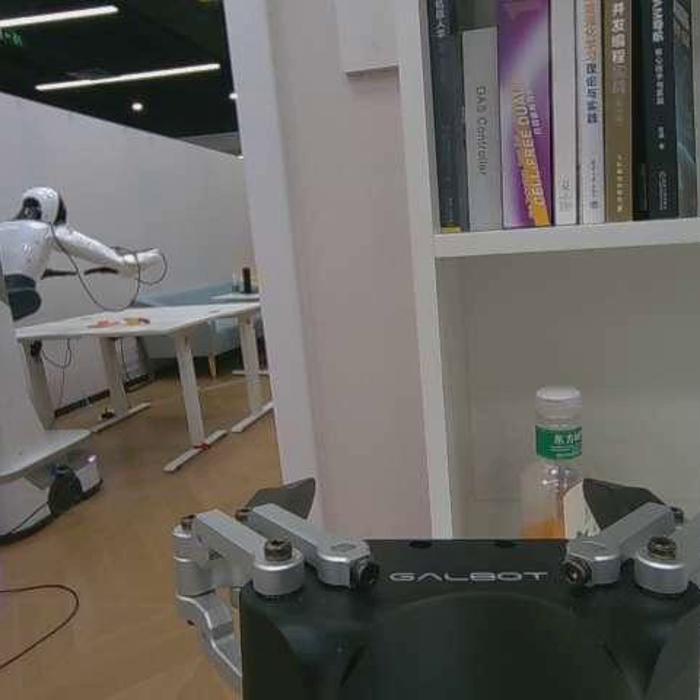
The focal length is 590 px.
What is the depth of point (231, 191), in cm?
542.8
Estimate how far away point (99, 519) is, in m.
2.38
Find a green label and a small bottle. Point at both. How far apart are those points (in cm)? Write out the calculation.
Green label: pixel (553, 444), depth ≈ 50.5 cm
Small bottle: pixel (553, 480), depth ≈ 50.8 cm
Gap across the image ≈ 3.2 cm
Depth gap = 50.8 − 50.5 = 0.3 cm
Straight-line distance = √(gap across the image² + depth gap²) = √(3.2² + 0.3²) = 3.2 cm
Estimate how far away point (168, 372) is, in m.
4.73
